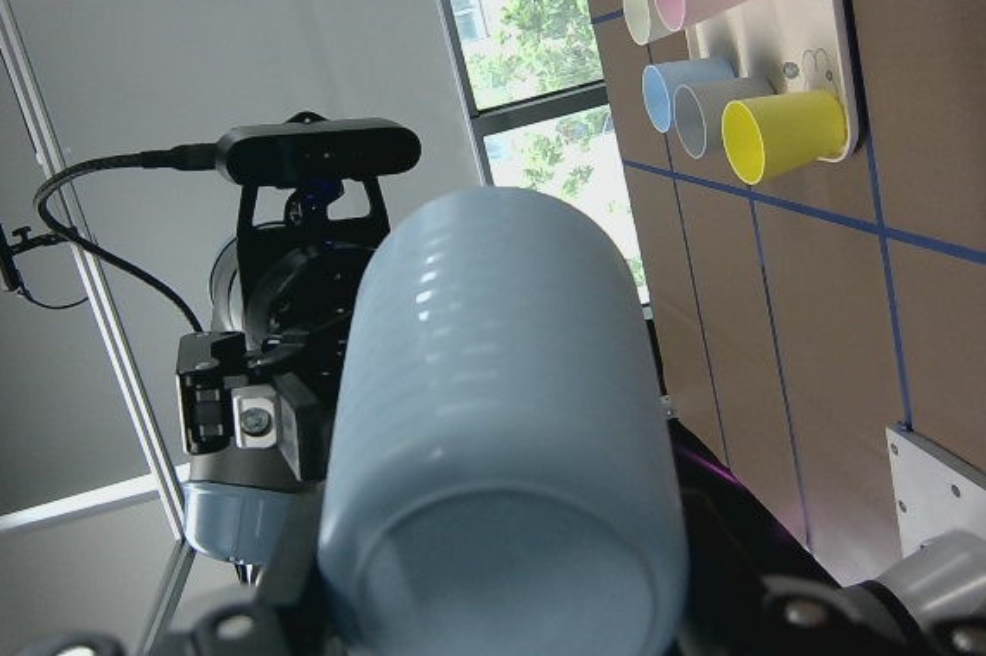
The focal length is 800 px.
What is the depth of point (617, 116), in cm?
135.2
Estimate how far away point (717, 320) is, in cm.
114.2
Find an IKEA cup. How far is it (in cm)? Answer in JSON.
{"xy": [776, 133], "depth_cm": 67.5}
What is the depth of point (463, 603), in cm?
11.6
